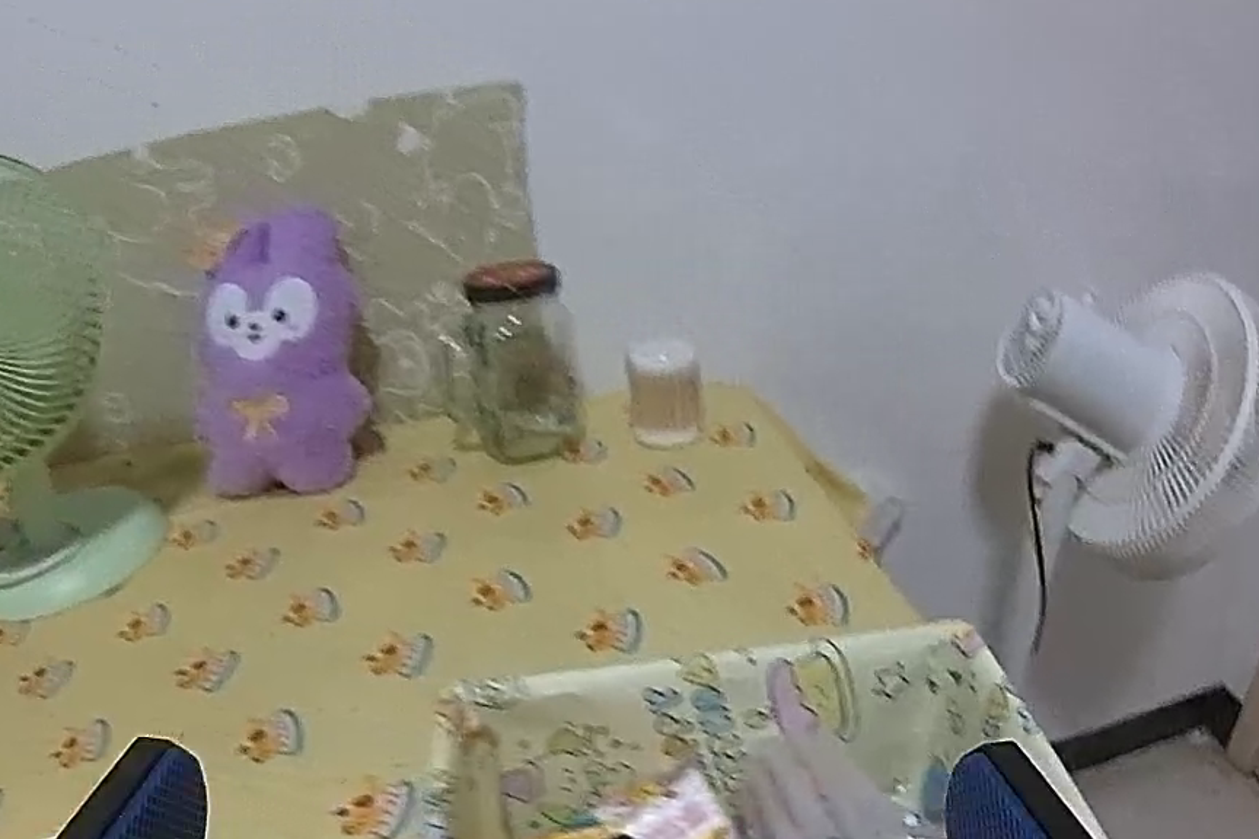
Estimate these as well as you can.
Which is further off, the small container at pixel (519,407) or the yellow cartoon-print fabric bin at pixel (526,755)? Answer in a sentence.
The small container is deeper.
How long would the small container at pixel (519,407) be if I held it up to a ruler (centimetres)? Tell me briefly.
Approximately 15.1 centimeters.
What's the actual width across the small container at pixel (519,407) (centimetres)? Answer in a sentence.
That'd be about 9.7 centimeters.
